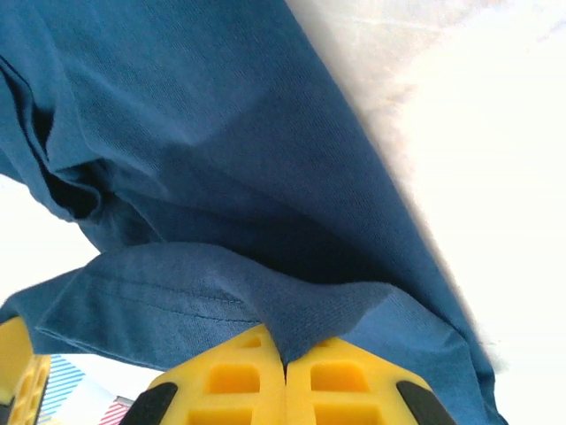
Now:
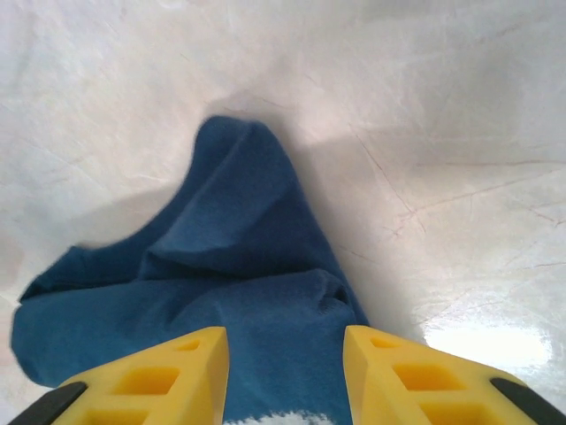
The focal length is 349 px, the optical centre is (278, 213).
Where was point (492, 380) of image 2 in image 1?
on the gripper
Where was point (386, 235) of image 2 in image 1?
out of view
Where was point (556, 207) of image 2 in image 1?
out of view
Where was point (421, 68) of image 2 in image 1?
out of view
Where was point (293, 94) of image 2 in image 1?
out of view
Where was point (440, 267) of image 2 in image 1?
out of view
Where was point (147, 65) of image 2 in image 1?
out of view
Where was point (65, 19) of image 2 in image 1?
out of view
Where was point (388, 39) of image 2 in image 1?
out of view
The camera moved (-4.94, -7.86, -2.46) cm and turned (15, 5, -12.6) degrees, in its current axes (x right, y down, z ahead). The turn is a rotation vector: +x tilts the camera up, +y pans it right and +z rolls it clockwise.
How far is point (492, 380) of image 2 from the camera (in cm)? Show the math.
In image 1: it moves with the camera, so can't triangulate
Depth ≈ 6.2 cm
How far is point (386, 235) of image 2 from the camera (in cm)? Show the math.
In image 1: out of view, so can't triangulate
Depth ≈ 12.5 cm
